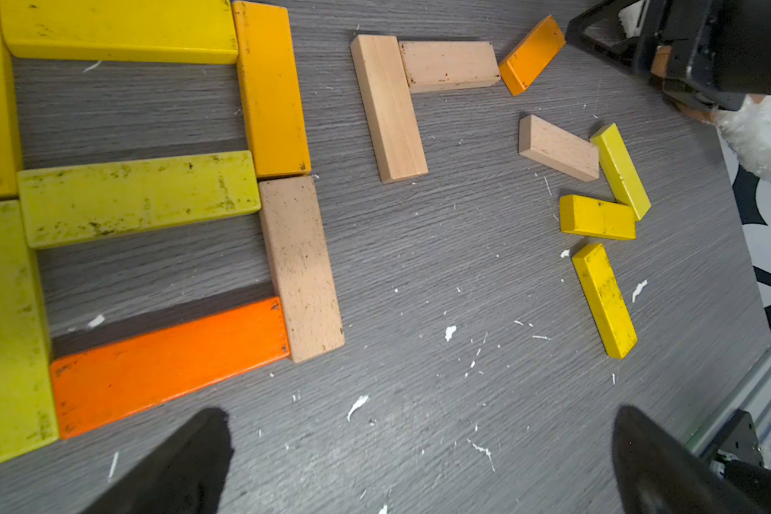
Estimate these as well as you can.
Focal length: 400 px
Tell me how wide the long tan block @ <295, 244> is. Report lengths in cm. 3 centimeters
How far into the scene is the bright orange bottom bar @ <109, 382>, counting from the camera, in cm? 16 centimeters
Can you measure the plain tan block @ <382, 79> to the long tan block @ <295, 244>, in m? 0.11 meters
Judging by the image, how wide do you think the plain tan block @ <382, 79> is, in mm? 32 millimeters
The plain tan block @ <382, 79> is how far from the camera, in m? 0.26 meters
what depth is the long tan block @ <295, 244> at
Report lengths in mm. 210 millimeters
